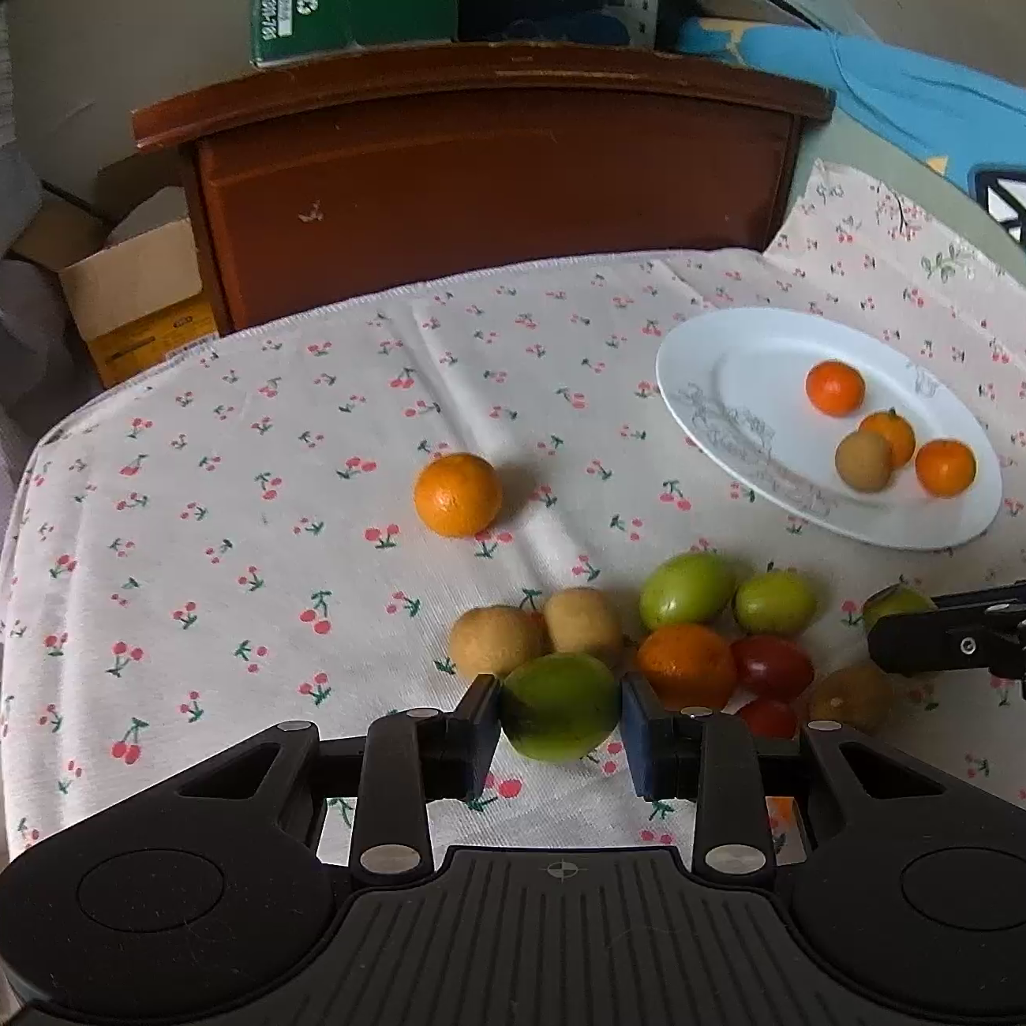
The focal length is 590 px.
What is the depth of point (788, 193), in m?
0.42
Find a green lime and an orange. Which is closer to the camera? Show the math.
Green lime: pixel (556, 703), depth ≈ 13.8 cm
Orange: pixel (455, 489), depth ≈ 21.2 cm
Comparison: 13.8 < 21.2
Closer: green lime
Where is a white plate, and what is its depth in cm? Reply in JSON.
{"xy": [732, 372], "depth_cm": 31.1}
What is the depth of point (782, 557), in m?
0.23
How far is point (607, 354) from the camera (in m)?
0.32
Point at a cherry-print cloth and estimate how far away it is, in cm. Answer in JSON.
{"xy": [219, 564], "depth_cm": 20.9}
